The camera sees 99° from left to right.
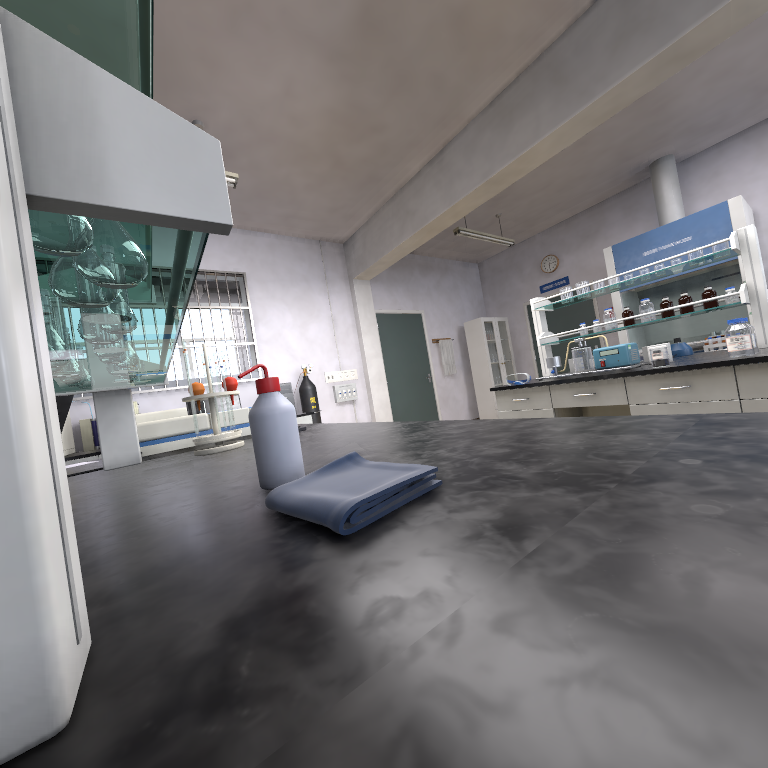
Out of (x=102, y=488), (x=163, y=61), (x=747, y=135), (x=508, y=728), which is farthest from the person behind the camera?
(x=747, y=135)

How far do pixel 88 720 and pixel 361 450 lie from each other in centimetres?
53.8

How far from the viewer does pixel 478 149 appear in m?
2.934

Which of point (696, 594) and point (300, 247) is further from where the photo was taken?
point (300, 247)

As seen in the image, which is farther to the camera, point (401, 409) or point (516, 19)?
point (401, 409)

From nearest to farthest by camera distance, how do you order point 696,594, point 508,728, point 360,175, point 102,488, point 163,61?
point 508,728, point 696,594, point 102,488, point 163,61, point 360,175

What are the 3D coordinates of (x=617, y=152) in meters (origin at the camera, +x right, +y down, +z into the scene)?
(2.698, -2.675, 3.790)

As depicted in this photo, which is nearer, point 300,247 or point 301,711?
point 301,711

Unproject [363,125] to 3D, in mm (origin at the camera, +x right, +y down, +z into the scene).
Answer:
(-176, -2219, 2816)

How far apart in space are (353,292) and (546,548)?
4913mm

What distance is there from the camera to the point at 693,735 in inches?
3.79

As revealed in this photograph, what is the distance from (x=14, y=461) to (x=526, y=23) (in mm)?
3387

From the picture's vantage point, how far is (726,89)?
121.64 inches

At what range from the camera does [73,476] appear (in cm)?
106.6

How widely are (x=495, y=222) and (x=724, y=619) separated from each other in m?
5.788

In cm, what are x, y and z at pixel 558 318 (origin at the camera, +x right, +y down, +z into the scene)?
(300.1, -112.7, 564.3)

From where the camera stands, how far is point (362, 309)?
15.990ft

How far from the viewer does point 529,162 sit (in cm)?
275.0

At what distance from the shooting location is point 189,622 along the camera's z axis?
0.190 m

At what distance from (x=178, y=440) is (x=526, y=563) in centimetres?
141.8

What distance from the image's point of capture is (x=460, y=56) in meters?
2.350

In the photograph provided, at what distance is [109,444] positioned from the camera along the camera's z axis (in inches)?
42.38

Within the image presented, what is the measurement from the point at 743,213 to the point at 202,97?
505.5cm
